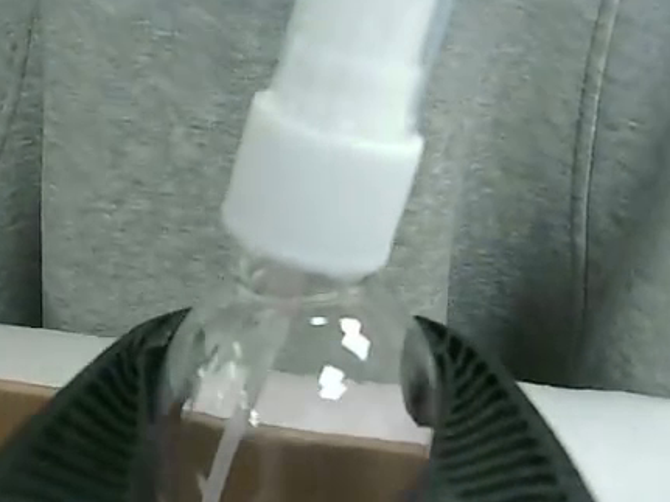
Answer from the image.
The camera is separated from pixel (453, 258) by 27.4 cm.
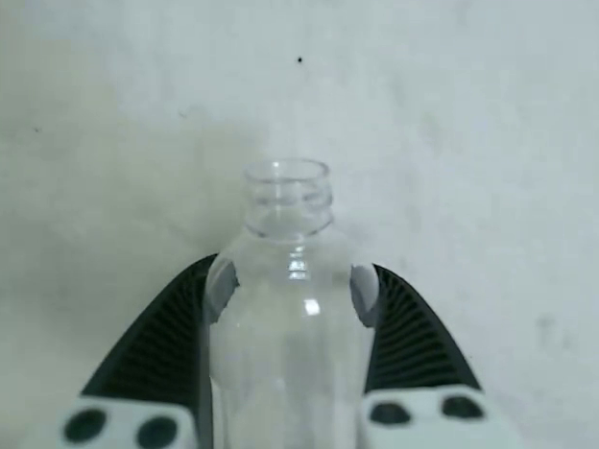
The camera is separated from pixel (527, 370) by 14.7 cm.
